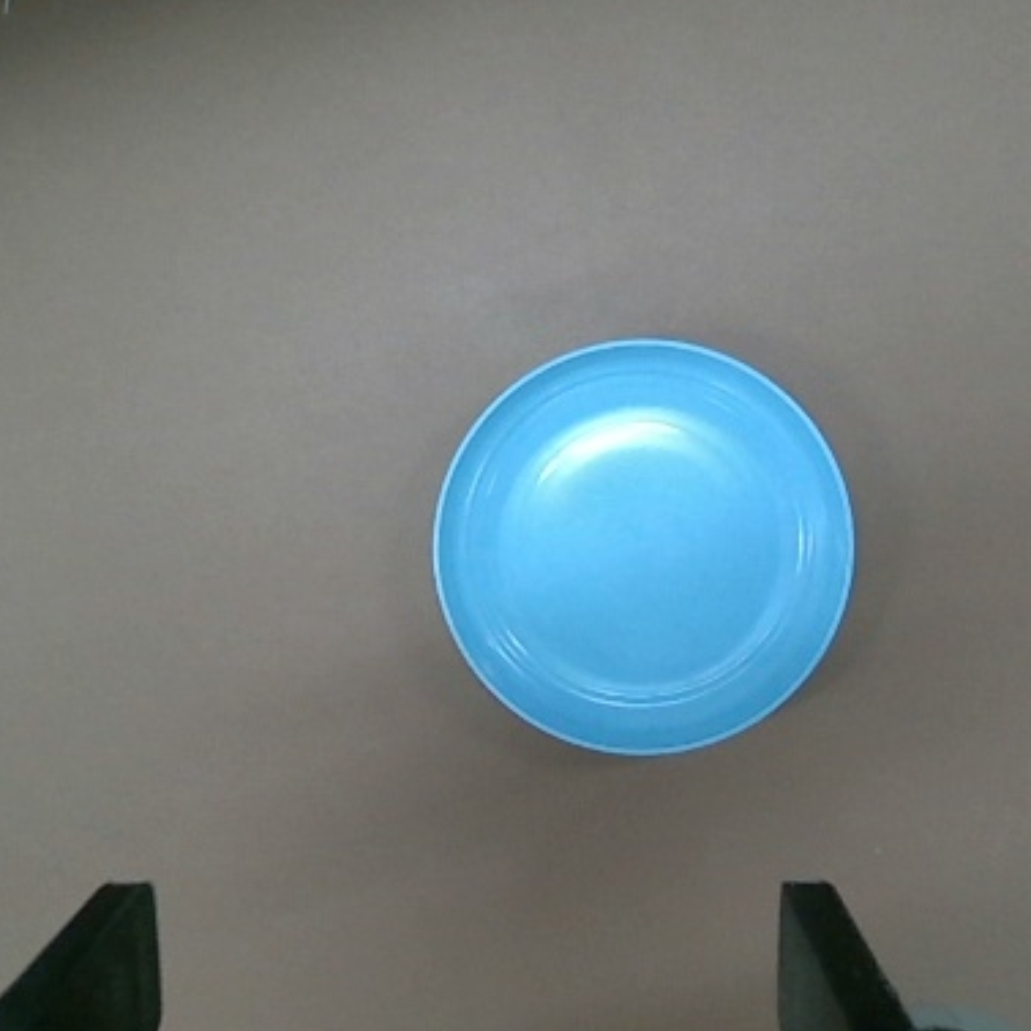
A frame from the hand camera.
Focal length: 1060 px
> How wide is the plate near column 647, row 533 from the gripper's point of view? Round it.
0.20 m
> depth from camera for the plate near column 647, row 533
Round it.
0.52 m
